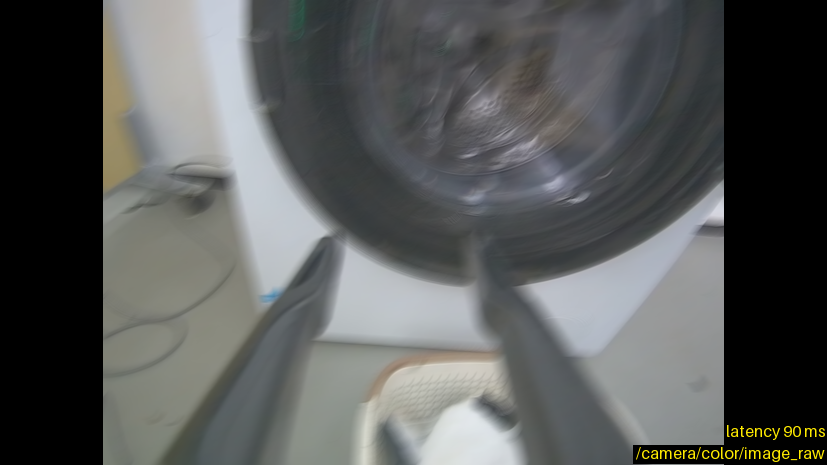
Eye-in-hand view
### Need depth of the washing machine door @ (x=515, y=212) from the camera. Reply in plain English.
The camera is 0.398m from the washing machine door @ (x=515, y=212).

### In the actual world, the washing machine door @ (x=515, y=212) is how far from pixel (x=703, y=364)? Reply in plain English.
Somewhere around 0.602m.

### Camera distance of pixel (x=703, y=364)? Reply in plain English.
Approximately 0.633m.

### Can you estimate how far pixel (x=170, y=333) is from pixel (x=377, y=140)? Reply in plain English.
My estimate is 0.544m.

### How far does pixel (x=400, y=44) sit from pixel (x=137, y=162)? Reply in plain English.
Close to 0.897m.

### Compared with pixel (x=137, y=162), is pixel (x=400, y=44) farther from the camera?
no

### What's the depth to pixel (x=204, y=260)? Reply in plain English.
I'd say 0.717m.

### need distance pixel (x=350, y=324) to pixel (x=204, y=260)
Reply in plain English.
That's roughly 0.428m.

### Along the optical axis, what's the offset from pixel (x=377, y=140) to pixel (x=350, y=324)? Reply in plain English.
That's about 0.179m.

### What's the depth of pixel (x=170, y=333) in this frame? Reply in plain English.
I'd estimate 0.568m.

